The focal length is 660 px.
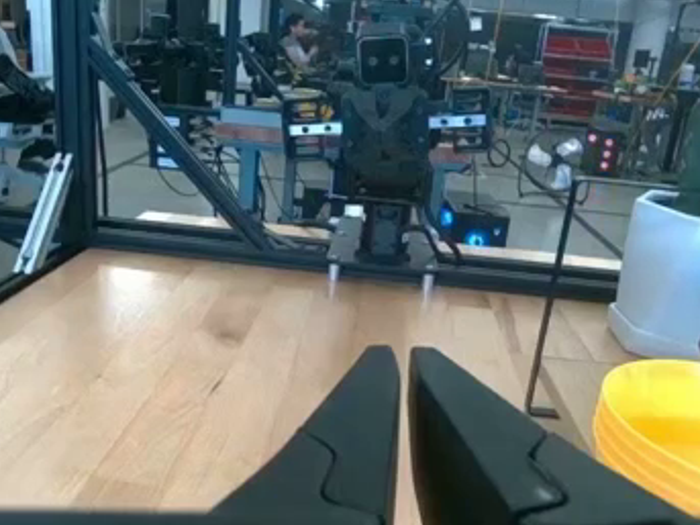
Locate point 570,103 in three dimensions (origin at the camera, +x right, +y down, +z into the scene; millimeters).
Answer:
(969, -701, 2901)

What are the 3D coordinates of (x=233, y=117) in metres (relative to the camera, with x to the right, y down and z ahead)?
(-0.225, -0.280, 1.269)

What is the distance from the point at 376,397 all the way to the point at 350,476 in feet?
0.069

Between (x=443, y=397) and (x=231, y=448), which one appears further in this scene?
(x=231, y=448)

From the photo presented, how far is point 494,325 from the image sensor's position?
1.769 ft

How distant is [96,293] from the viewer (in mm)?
535

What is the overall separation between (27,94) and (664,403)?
0.642 m

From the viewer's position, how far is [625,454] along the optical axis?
0.235m

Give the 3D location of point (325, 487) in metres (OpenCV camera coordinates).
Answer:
(-0.002, 0.020, 0.060)

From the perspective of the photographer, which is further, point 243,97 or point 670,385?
point 243,97

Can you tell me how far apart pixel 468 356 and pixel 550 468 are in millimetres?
433

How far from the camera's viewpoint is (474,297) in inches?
23.17

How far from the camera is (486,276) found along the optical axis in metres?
0.604

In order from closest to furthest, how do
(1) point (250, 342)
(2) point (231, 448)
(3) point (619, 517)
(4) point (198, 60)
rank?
(3) point (619, 517), (2) point (231, 448), (1) point (250, 342), (4) point (198, 60)

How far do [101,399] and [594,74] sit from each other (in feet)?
9.670

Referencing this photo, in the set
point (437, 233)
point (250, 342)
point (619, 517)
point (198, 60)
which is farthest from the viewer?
point (198, 60)

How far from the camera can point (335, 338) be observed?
497mm

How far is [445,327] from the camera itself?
528 millimetres

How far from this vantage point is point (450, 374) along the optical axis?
90 millimetres

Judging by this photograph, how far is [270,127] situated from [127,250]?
27.96 inches

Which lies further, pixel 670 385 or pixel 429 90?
pixel 429 90

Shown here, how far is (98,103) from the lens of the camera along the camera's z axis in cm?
60.5

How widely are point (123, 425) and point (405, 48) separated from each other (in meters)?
0.359
